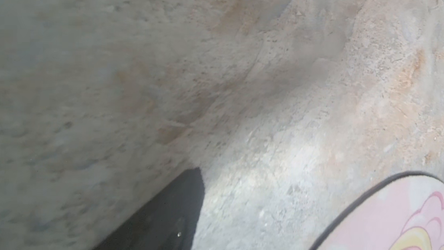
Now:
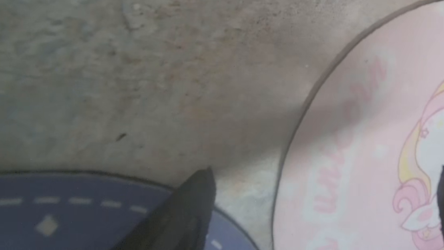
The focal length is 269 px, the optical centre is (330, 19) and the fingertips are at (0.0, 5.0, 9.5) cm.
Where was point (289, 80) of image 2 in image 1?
out of view
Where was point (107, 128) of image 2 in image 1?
out of view
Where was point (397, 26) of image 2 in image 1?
[347, 224]
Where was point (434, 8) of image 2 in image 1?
[376, 196]
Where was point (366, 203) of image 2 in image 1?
out of view
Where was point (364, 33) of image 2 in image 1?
[319, 239]
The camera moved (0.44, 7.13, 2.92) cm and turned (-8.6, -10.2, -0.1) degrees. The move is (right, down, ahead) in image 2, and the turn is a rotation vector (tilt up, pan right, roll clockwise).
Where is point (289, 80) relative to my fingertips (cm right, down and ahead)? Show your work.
Same point in image 1: out of view, so can't triangulate
Depth by eye ≈ 9.9 cm
Right of the camera = (x - centre x) × depth / focal length = (289 - 330) × 9.9 / 269 = -1.5 cm
Down from the camera = (y - centre y) × depth / focal length = (80 - 19) × 9.9 / 269 = 2.2 cm
Offset = (right, down, depth) - fingertips = (-1.5, 2.2, 9.9) - (0.0, 5.0, 9.5) = (-1.5, -2.8, 0.4) cm
Between the fingers? no
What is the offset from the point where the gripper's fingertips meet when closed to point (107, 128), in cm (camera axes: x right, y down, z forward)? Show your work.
Same point in image 1: out of view, so can't triangulate
Depth by eye ≈ 7.8 cm
Right of the camera ≈ -6.5 cm
Down from the camera ≈ 2.9 cm
Offset = (right, down, depth) - fingertips = (-6.5, 2.9, 7.8) - (0.0, 5.0, 9.5) = (-6.5, -2.1, -1.7) cm
Between the fingers? no
